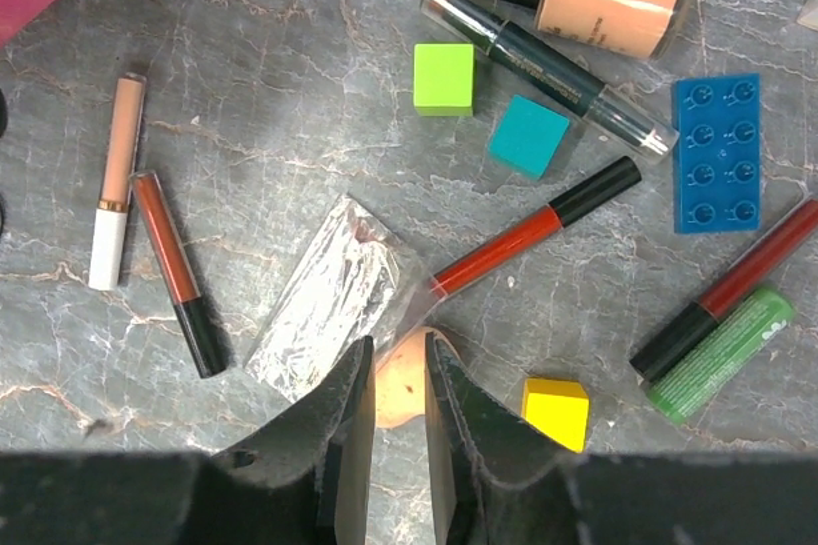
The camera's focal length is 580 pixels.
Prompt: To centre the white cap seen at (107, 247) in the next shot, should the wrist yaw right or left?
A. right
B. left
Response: B. left

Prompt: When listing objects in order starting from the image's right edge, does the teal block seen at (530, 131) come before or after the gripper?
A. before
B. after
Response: A. before

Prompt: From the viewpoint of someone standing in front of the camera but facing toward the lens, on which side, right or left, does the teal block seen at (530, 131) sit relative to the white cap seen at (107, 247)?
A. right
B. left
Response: B. left

